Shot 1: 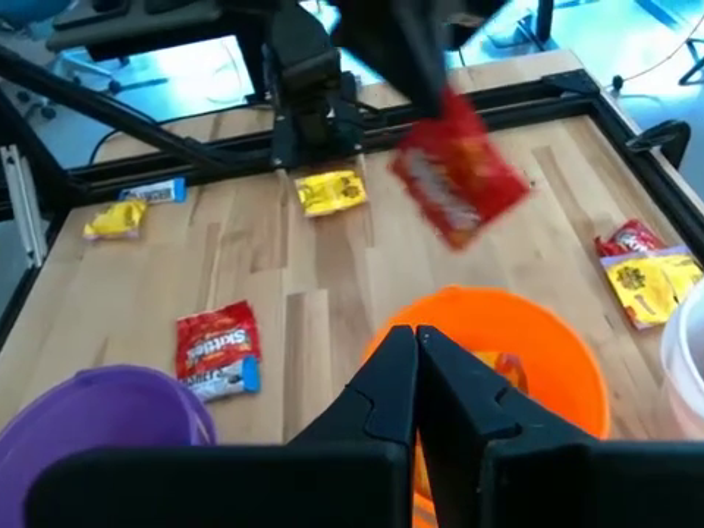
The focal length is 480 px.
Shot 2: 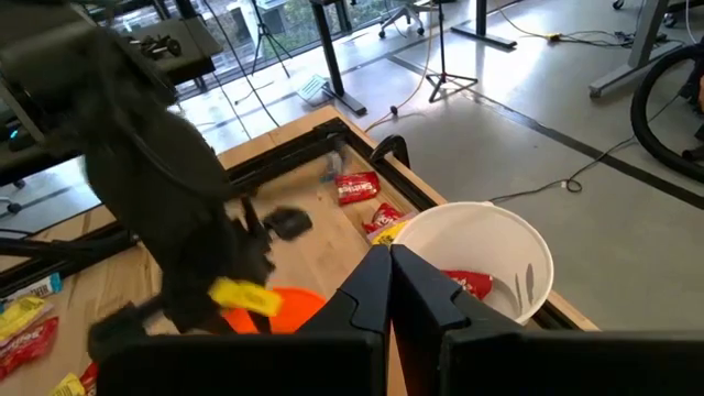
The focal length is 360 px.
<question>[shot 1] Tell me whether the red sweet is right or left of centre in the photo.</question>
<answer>right</answer>
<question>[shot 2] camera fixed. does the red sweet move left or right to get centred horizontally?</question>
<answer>right</answer>
